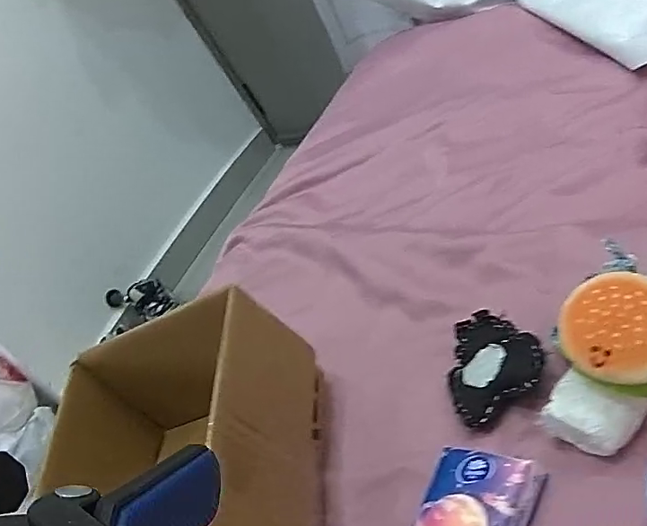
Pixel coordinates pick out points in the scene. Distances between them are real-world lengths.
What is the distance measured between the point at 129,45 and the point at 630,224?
1455mm

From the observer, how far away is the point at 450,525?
28.8 centimetres

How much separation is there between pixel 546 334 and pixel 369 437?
0.386 ft

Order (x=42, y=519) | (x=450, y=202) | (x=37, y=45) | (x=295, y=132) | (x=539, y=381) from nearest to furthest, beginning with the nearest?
(x=42, y=519), (x=539, y=381), (x=450, y=202), (x=37, y=45), (x=295, y=132)

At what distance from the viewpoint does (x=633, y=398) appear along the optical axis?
0.877 ft

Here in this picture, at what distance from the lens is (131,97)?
5.140 ft

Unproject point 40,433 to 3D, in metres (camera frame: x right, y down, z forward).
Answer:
(-0.642, 0.366, 1.371)

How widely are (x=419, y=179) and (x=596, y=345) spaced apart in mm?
287

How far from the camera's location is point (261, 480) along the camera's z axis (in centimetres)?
32.2

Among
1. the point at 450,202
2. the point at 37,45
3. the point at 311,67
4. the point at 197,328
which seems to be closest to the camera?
the point at 197,328

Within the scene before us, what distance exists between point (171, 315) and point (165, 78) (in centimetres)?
136.2

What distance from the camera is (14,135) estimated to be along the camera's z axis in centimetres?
135.1

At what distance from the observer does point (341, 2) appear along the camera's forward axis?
91.9 centimetres

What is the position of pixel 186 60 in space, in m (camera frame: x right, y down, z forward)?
(-0.370, -0.526, 1.681)

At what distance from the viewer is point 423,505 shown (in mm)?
306

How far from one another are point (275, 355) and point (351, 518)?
0.332 feet

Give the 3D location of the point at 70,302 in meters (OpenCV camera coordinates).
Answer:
(-0.585, 0.086, 1.463)

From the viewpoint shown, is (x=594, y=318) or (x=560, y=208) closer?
(x=594, y=318)

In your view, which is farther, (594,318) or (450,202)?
(450,202)

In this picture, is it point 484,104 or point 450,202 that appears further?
point 484,104

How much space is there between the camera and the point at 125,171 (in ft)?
5.136

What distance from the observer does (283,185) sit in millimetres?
638

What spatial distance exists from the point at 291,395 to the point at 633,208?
0.234m
